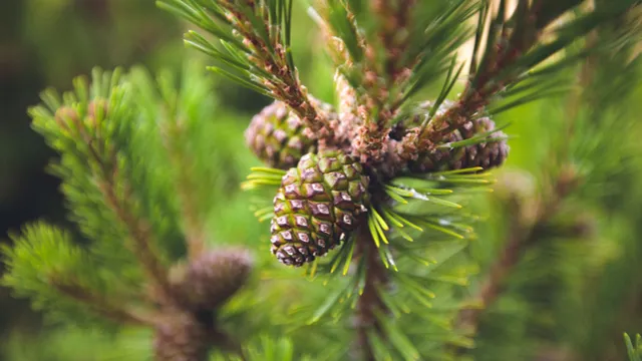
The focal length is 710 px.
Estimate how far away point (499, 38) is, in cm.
21.0
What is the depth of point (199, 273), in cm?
30.5
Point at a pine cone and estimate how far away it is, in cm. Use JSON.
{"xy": [317, 207], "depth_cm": 22.8}
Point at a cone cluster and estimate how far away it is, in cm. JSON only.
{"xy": [343, 177], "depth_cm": 23.2}
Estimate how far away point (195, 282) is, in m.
0.305
